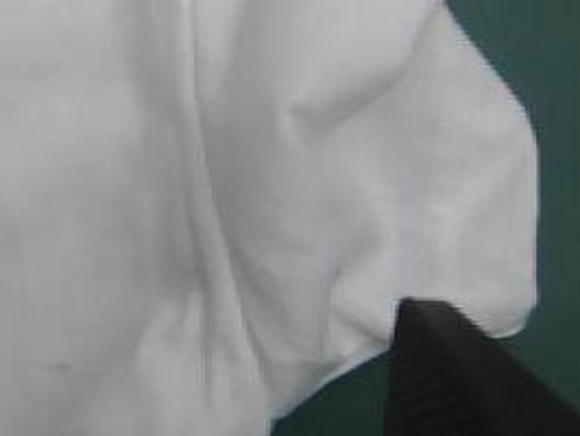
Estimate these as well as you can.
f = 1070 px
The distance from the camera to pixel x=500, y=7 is 24 cm.
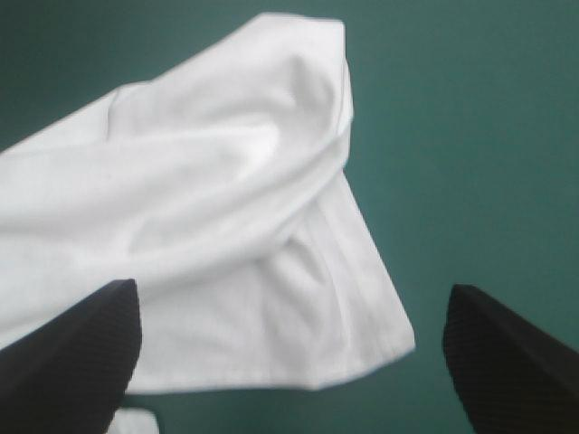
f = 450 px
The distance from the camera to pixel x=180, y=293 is 27 cm.
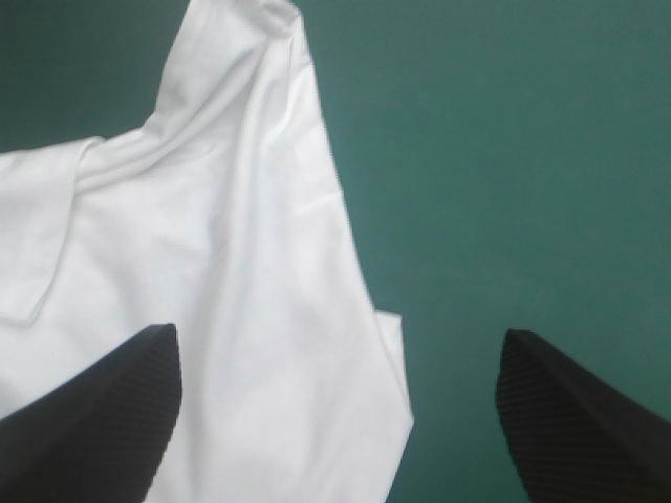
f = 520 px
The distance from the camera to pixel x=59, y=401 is 8 cm.
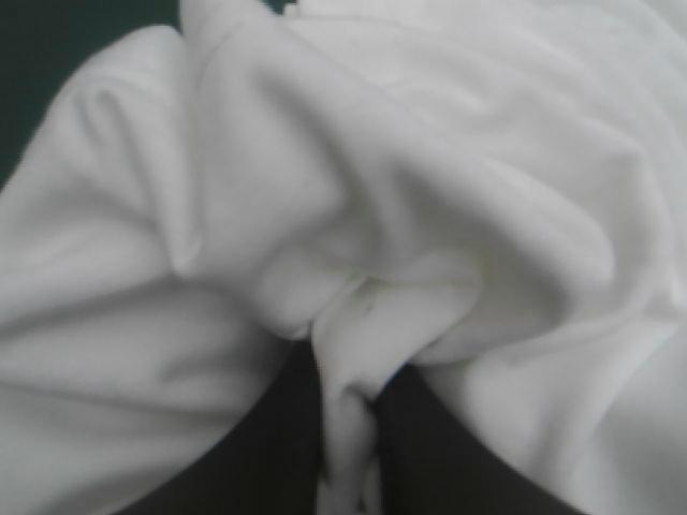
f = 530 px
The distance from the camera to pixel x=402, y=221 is 9 cm.
